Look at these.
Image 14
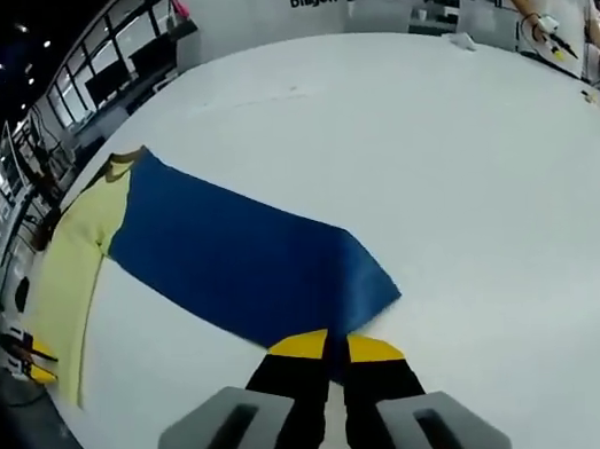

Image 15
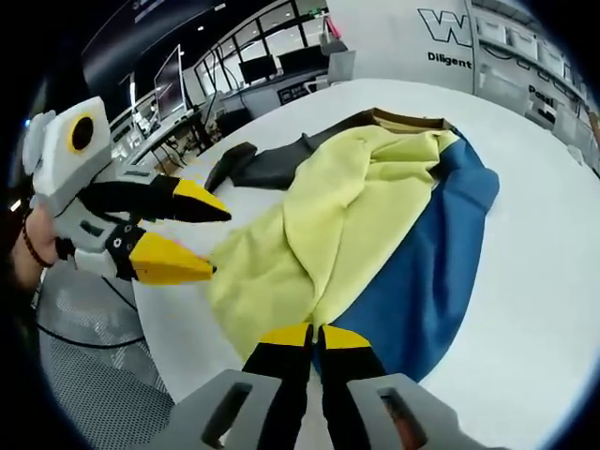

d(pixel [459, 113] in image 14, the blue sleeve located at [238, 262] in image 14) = 32cm
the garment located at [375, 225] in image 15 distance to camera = 17cm
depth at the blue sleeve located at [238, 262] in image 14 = 18cm
